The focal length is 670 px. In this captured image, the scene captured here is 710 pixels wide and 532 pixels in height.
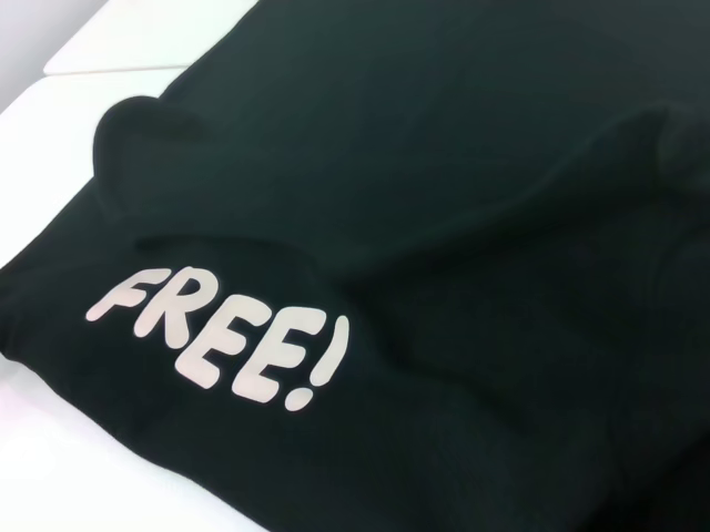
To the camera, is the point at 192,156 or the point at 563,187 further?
the point at 192,156

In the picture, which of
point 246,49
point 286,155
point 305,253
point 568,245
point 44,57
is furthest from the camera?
point 44,57

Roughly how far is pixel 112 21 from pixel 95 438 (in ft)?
1.975

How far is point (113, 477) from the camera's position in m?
0.328

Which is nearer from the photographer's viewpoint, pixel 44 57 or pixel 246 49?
pixel 246 49

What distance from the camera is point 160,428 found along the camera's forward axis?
0.336 meters

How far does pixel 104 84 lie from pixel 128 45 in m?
0.067

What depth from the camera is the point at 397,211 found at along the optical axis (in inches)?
14.56

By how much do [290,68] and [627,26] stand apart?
25.0 cm

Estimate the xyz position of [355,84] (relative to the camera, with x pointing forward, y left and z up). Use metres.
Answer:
(0.469, 0.004, 0.128)

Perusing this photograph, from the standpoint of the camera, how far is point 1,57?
31.83 inches

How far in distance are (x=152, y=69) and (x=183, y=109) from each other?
0.433ft

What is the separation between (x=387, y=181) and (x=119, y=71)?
420 millimetres

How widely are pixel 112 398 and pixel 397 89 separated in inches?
10.17

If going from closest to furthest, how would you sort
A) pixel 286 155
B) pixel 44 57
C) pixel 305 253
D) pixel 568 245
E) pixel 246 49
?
1. pixel 568 245
2. pixel 305 253
3. pixel 286 155
4. pixel 246 49
5. pixel 44 57

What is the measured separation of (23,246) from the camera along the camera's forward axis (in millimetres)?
533

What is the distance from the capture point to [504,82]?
1.317 feet

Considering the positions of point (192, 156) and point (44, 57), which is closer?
point (192, 156)

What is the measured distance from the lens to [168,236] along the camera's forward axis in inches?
17.17

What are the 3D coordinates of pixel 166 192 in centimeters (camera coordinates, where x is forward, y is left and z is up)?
(47.5, 13.7, 5.3)

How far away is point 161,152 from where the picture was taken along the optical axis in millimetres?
515

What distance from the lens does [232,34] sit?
0.613 metres

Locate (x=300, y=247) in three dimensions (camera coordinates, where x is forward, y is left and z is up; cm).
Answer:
(37.9, 3.5, 1.1)
